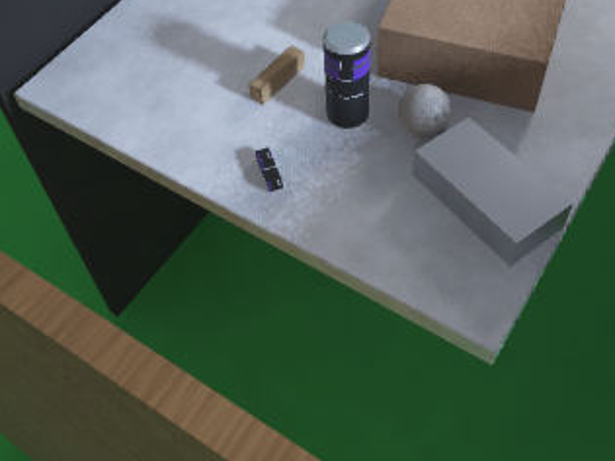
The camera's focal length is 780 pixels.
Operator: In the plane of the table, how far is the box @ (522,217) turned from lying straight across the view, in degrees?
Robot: 54
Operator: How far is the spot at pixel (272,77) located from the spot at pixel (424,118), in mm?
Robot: 207
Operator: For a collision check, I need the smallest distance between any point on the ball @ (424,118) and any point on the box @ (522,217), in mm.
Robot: 15
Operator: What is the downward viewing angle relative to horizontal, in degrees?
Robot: 57
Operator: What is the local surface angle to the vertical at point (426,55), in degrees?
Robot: 0
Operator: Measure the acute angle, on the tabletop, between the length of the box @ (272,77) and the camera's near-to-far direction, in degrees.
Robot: 43
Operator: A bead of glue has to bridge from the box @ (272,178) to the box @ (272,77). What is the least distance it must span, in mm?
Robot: 83
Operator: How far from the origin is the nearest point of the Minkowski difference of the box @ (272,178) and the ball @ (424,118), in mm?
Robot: 159
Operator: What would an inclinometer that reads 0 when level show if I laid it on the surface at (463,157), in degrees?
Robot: 0
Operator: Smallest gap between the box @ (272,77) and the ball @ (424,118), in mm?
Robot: 153
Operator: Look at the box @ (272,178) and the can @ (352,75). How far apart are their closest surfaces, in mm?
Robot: 88
